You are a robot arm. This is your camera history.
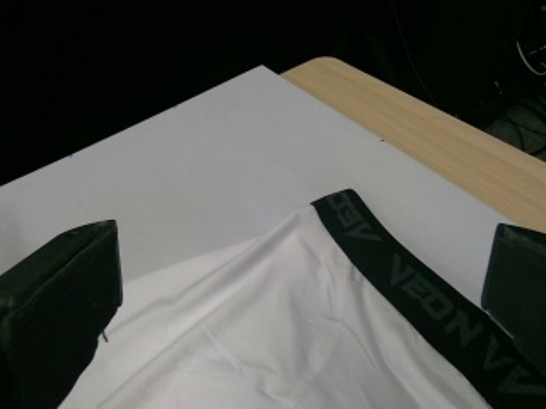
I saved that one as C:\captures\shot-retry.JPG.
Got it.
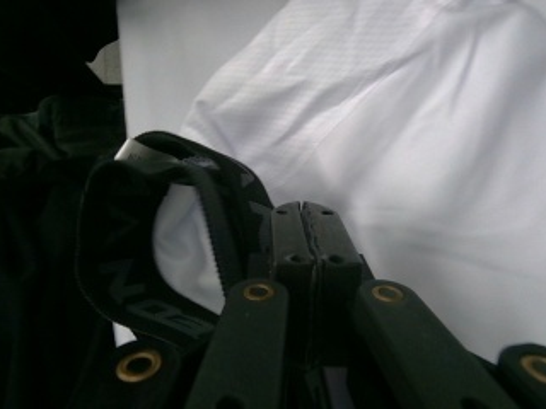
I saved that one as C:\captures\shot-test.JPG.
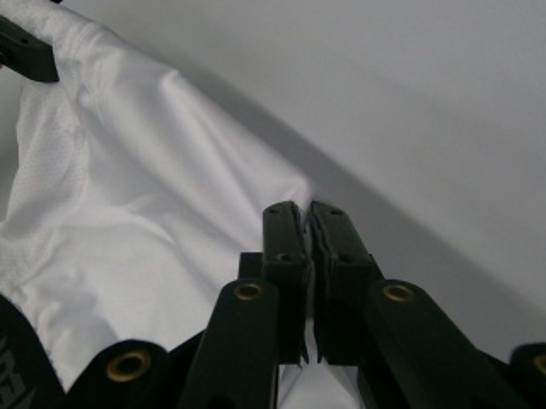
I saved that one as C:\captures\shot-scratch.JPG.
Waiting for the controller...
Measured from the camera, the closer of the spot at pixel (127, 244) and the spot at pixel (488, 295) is the spot at pixel (488, 295).
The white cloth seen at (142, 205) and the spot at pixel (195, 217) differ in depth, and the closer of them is the spot at pixel (195, 217).
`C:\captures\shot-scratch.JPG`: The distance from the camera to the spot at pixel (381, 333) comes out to 61 millimetres.
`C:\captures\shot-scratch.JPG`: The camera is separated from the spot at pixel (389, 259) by 151 millimetres.
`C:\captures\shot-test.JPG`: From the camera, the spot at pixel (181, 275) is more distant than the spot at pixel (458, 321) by 65 millimetres.
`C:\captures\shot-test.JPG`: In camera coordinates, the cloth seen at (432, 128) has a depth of 137 millimetres.
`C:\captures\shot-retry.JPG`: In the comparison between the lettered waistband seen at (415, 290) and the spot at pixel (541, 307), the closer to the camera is the spot at pixel (541, 307).
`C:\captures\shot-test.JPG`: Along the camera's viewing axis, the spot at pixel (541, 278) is 108 millimetres out.
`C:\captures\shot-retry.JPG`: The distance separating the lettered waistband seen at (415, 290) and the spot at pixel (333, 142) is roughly 166 millimetres.
